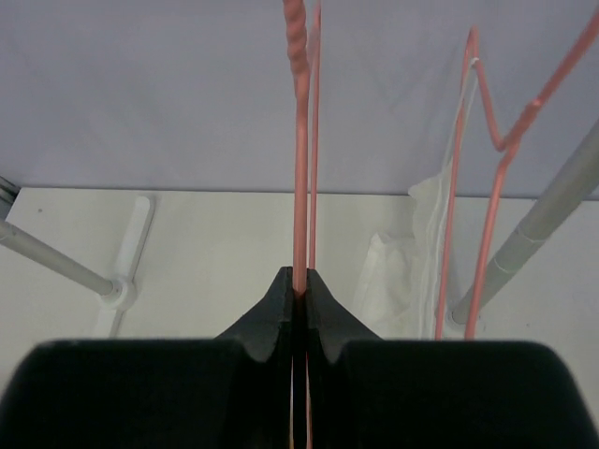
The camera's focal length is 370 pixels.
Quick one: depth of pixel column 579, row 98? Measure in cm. 42.2 cm
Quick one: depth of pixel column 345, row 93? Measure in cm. 44.5 cm
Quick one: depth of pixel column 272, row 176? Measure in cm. 63.3 cm
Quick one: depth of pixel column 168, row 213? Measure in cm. 68.1 cm
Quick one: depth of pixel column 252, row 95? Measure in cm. 46.3 cm
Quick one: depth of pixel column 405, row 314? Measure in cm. 54.6 cm
